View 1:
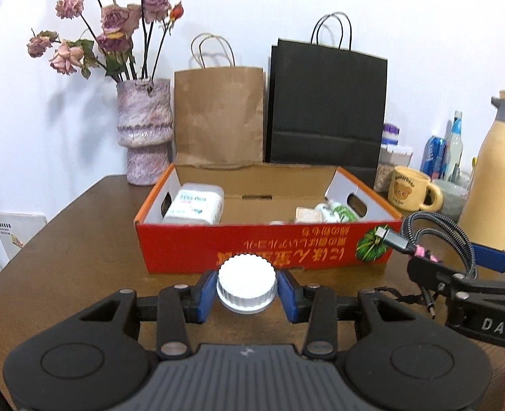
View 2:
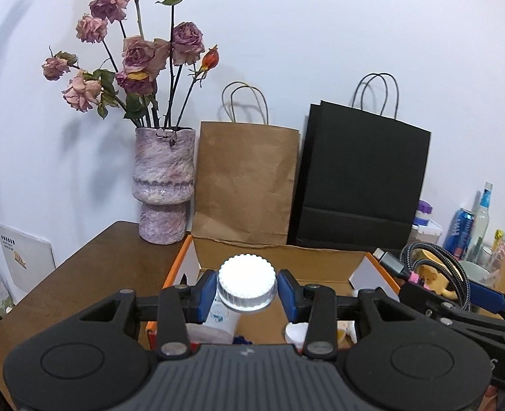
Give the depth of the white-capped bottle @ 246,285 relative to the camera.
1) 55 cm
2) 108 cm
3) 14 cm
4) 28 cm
3
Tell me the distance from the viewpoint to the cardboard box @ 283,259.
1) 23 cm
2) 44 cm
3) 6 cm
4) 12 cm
2
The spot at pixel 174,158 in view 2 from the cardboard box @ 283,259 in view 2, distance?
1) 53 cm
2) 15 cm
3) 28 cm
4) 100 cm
3
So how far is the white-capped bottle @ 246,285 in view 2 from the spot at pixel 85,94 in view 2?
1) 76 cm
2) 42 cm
2
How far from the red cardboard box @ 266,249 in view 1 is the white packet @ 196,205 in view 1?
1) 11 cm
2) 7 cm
1
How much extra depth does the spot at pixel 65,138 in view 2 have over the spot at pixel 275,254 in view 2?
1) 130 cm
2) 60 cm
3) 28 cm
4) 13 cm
4
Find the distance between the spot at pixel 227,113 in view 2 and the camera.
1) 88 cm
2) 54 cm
2
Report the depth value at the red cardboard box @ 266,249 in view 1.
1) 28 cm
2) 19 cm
1
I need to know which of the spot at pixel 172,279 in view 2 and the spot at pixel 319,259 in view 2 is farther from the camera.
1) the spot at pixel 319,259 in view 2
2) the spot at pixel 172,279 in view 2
1
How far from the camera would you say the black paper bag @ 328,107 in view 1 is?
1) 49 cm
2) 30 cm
1
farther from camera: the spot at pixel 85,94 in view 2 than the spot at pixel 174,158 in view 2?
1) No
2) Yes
1
